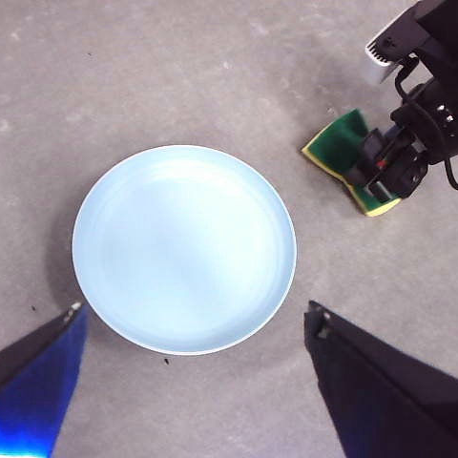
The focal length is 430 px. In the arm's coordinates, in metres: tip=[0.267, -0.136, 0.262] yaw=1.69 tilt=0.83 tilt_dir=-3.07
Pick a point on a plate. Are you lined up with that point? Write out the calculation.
Plate: at (183, 238)
Spot straight below the gripper: (181, 403)
Offset right in the image ≈ 0.000 m
Offset up in the image ≈ 0.145 m
Image right, in the arm's axes = (cos(yaw), sin(yaw)) = (cos(1.69), sin(1.69)) = (-0.119, 0.993)
Image up, in the arm's axes = (-sin(yaw), cos(yaw)) = (-0.993, -0.119)
Move = offset right × image right + offset up × image up = 0.000 × (-0.119, 0.993) + 0.145 × (-0.993, -0.119) = (-0.144, -0.017) m
Goal = tip + move = (0.267, -0.136) + (-0.144, -0.017) = (0.123, -0.153) m
Distance to move = √((-0.144)² + (-0.017)²) = 0.145 m
Lined up (within 0.02 m)? 0.145 ≥ 0.02, so no
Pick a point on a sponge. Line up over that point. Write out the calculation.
Sponge: at (332, 150)
Spot straight below the gripper: (181, 403)
Offset right in the image ≈ 0.150 m
Offset up in the image ≈ 0.238 m
Image right, in the arm's axes = (cos(yaw), sin(yaw)) = (cos(1.69), sin(1.69)) = (-0.119, 0.993)
Image up, in the arm's axes = (-sin(yaw), cos(yaw)) = (-0.993, -0.119)
Move = offset right × image right + offset up × image up = 0.150 × (-0.119, 0.993) + 0.238 × (-0.993, -0.119) = (-0.254, 0.121) m
Goal = tip + move = (0.267, -0.136) + (-0.254, 0.121) = (0.013, -0.015) m
Distance to move = √((-0.254)² + 0.121²) = 0.281 m
Already lined up (within 0.02 m)? 0.281 ≥ 0.02, so no
